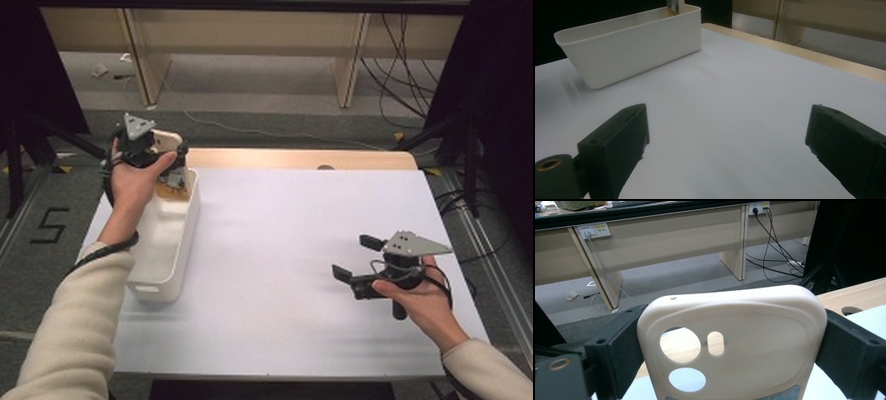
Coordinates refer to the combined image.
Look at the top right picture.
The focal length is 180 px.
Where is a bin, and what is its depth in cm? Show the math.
Position in the image: (629, 46)
Edge pixels: (570, 61), (701, 28)
Size in pixels = sqrt((701 - 570)^2 + (61 - 28)^2) = 135 px
Actual size: about 26.0 cm
Depth = focal length * actual size / size in pixels = 180 * 26.0 / 135 = 34.7 cm
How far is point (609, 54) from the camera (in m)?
0.318
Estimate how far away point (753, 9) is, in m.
1.826
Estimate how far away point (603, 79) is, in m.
0.332
